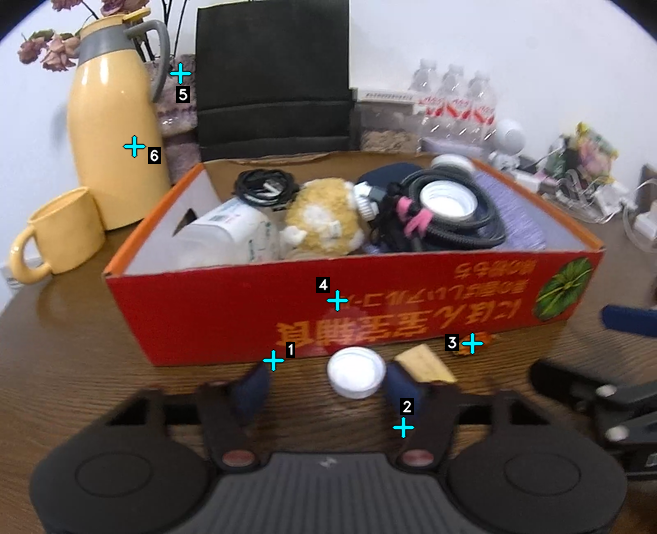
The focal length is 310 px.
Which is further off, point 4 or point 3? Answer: point 3
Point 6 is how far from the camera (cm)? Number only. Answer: 29.9
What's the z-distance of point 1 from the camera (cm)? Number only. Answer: 17.5
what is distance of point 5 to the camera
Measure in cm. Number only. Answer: 35.4
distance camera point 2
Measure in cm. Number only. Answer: 14.3
